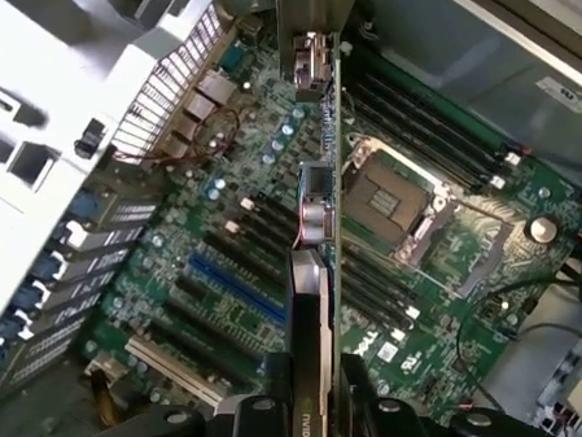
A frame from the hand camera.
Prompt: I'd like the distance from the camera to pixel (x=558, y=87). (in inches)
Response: Maybe 10.5 inches.

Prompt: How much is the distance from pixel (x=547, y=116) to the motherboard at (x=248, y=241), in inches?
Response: That's roughly 8.6 inches.

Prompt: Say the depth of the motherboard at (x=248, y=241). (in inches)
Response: Depth: 15.5 inches.

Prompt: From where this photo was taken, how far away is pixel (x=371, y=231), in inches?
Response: It's roughly 15.5 inches from the lens.

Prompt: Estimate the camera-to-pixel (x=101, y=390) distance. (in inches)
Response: 13.2 inches from the camera.

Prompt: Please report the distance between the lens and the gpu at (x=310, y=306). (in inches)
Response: It's about 5.7 inches away.

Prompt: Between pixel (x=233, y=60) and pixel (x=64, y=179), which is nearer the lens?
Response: Pixel (x=64, y=179) is nearer the lens.

